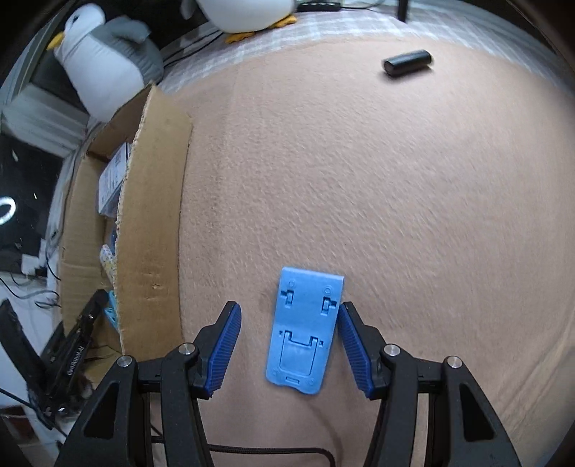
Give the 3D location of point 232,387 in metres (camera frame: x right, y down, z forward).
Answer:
(-0.042, 0.103, 0.138)

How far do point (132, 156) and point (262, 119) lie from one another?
10.7 centimetres

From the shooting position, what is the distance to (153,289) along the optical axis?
5.07 inches

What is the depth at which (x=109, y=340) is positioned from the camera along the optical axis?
0.619ft

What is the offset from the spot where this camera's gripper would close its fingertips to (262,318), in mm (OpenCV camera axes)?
(-18, 8, 9)

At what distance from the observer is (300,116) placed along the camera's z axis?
150 millimetres

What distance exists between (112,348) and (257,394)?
202mm

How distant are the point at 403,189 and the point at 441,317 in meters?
0.08

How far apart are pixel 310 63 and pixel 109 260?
11.28 inches

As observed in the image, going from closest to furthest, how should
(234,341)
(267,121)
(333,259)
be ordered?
(234,341) < (333,259) < (267,121)

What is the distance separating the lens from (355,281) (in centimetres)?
12.4

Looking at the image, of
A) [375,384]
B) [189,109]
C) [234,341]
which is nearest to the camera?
[375,384]

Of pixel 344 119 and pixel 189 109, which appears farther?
pixel 189 109

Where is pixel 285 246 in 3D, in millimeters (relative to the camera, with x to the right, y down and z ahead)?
(-2, -1, 139)

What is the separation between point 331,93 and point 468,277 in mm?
167

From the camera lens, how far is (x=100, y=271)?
8.09 inches

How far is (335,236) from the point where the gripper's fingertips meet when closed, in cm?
5.2

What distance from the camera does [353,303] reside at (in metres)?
0.12

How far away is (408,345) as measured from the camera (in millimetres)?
108

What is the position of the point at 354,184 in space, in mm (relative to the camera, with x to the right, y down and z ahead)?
(41, -41, 131)

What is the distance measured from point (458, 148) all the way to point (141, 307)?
237 millimetres

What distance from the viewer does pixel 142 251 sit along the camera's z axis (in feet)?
0.40

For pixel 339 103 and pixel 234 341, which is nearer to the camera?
pixel 234 341

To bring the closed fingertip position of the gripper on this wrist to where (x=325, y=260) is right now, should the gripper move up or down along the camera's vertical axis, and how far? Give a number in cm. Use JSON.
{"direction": "up", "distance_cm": 3.0}

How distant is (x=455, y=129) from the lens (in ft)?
0.36

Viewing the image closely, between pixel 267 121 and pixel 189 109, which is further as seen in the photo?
pixel 189 109

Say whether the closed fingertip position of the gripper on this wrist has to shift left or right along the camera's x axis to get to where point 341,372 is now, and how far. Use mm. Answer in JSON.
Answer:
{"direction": "right", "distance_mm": 31}
